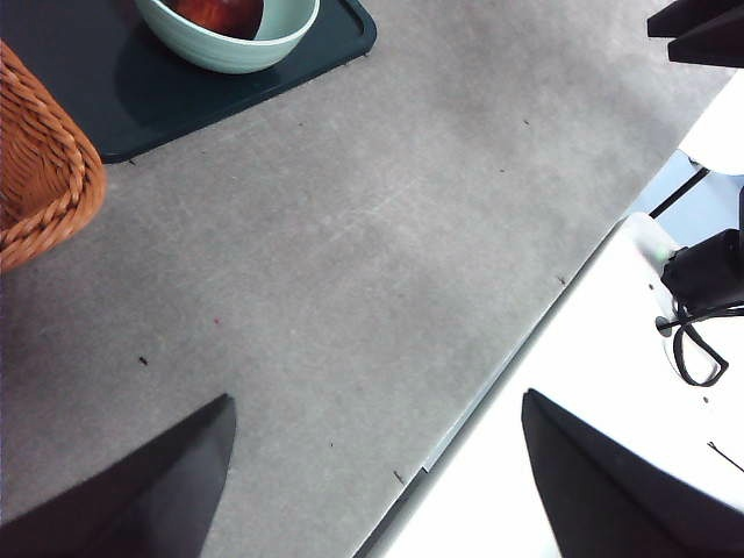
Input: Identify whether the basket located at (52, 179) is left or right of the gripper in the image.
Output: Left
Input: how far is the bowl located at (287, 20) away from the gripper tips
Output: 33.4 centimetres
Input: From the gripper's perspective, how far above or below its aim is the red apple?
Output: Up by 10.9 centimetres
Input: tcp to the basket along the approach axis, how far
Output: 14.2 centimetres
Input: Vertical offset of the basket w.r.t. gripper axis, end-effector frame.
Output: Up by 2.8 centimetres
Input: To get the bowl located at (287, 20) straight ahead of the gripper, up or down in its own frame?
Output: Up
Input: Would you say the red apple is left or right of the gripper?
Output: Left
